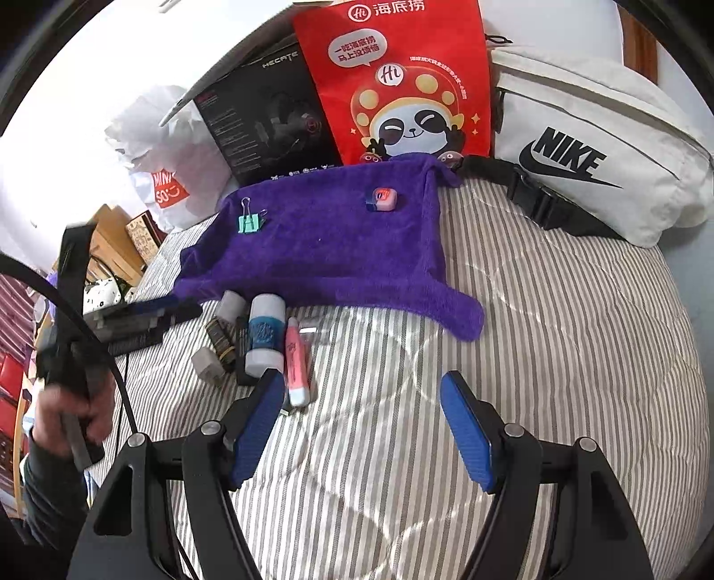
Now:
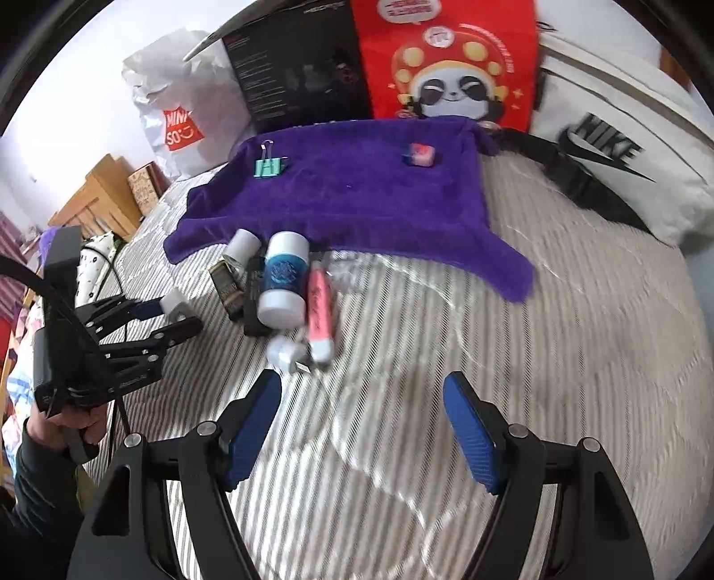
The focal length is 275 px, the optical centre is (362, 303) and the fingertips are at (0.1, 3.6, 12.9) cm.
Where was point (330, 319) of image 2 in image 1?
[305, 370]
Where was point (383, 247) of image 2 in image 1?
[347, 302]
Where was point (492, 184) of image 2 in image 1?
[453, 220]
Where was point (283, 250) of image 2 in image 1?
[262, 312]
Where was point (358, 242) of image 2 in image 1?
[325, 300]
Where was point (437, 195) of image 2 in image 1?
[398, 242]
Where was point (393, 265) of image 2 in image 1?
[357, 316]
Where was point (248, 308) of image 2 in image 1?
[238, 363]
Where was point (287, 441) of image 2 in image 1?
[276, 470]
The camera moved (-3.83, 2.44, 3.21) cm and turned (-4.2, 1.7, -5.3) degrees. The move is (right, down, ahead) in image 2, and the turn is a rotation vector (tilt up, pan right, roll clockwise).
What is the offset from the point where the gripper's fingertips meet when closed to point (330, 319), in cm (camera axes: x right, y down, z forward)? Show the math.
In image 1: (305, 370)
Lens distortion: small
Without the rotation = (305, 370) rotated by (4.2, -1.7, 5.3) degrees = (292, 344)
Shift in x = 292 - 330 = -38 px
Pixels from centre = 292 - 362 = -70 px
Depth = (focal length * move right - pixels from centre * move ahead) / shift = (275 * (-3.83) - (-70) * 3.21) / (-38) = (-1053.25 - (-224.7)) / (-38) = -828.55 / (-38) = 21.8 cm
Right of the camera = (x - centre x) * depth / focal length = (330 - 362) * 21.8 / 275 = -2.5 cm
Down from the camera = (y - centre y) * depth / focal length = (319 - 303) * 21.8 / 275 = 1.3 cm
Offset = (right, down, depth) - fingertips = (-2.5, 1.3, 21.8) - (0.1, 3.6, 12.9) = (-2.6, -2.3, 8.9) cm
Would the fingertips close on that exact spot? no
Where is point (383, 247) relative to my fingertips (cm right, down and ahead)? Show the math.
In image 1: (347, 302)
Lens distortion: small
Without the rotation = (347, 302) rotated by (4.2, -1.7, 5.3) degrees = (340, 280)
Shift in x = 340 - 383 = -43 px
Pixels from centre = 340 - 362 = -22 px
Depth = (focal length * move right - pixels from centre * move ahead) / shift = (275 * (-3.83) - (-22) * 3.21) / (-43) = (-1053.25 - (-70.62)) / (-43) = -982.63 / (-43) = 22.9 cm
Right of the camera = (x - centre x) * depth / focal length = (383 - 362) * 22.9 / 275 = 1.7 cm
Down from the camera = (y - centre y) * depth / focal length = (247 - 303) * 22.9 / 275 = -4.7 cm
Offset = (right, down, depth) - fingertips = (1.7, -4.7, 22.9) - (0.1, 3.6, 12.9) = (1.6, -8.3, 10.0) cm
Would the fingertips close on that exact spot? no
